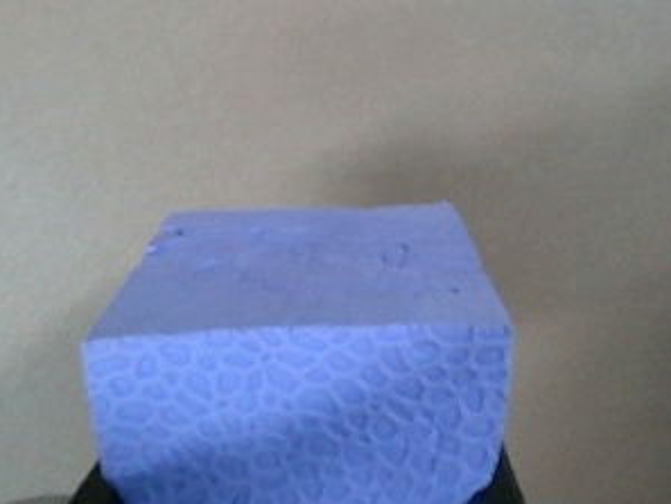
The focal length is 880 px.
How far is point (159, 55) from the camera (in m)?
0.258
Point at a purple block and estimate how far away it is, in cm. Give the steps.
Position in the image: (297, 369)
Edge pixels: (101, 447), (501, 444)
Apparent size = √((501 − 101)² + (447 − 444)²) = 400 px
Physical size ≈ 5.6 cm
Distance from the camera = focal length × physical size / apparent size = 880 × 5.6 / 400 = 12.3 cm
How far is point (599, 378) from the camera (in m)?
0.271
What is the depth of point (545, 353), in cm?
27.0
